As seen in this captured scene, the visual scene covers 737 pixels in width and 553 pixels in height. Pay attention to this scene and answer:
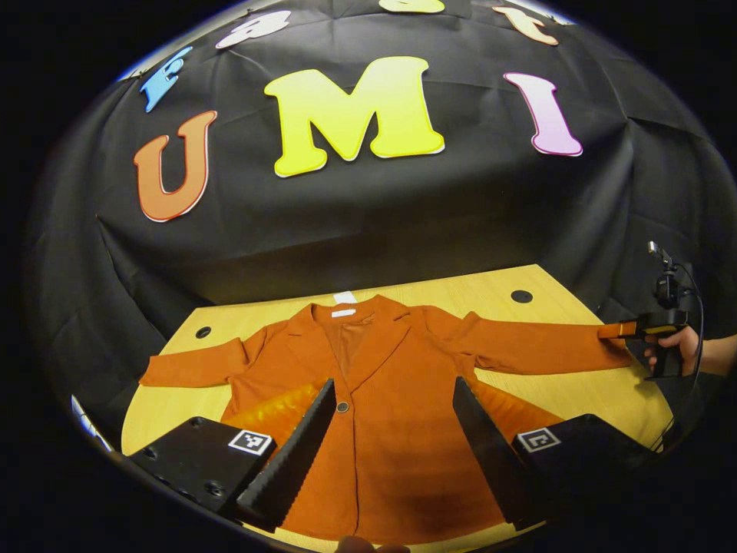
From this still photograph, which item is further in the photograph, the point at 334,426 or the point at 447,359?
the point at 447,359

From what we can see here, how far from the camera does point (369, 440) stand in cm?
24.1

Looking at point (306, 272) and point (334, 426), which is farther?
point (306, 272)

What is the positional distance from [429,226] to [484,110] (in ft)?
1.046

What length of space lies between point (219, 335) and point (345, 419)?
18.18 inches

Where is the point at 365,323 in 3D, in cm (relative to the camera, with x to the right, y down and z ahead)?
(-0.8, 11.2, 50.6)

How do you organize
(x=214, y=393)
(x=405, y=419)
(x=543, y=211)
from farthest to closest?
1. (x=543, y=211)
2. (x=214, y=393)
3. (x=405, y=419)

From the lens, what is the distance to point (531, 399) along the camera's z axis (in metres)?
0.237

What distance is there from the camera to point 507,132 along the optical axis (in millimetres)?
355

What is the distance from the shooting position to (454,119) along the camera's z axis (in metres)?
0.372

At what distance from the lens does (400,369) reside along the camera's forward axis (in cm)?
36.5

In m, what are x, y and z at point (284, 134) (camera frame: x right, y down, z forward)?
(-0.177, -0.320, 0.393)

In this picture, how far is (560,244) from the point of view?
49.9 cm

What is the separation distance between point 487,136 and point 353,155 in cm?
26.9

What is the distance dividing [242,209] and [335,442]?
1.701 ft

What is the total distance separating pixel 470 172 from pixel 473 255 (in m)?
0.222

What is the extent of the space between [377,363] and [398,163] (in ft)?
1.357

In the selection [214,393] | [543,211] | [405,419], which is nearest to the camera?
[405,419]

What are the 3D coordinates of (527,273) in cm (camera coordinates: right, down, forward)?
(41.0, -1.0, 54.0)

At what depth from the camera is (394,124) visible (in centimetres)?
38.1

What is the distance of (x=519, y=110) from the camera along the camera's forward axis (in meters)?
0.323

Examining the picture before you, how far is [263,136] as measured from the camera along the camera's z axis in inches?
15.55

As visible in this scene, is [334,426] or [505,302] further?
[505,302]
